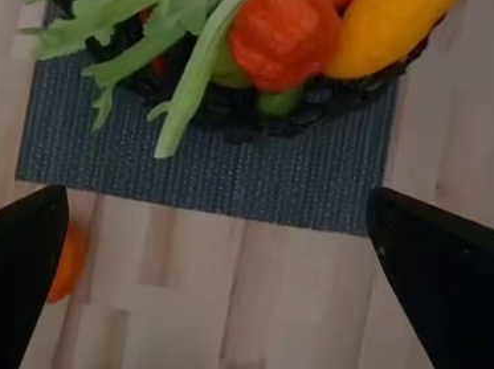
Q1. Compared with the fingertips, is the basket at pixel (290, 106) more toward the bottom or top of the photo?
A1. Top

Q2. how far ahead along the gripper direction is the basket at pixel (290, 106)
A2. 224 mm

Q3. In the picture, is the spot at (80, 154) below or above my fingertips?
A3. Above

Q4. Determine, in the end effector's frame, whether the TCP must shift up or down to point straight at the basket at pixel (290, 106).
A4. Down

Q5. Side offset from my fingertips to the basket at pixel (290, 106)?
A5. Right: 69 mm

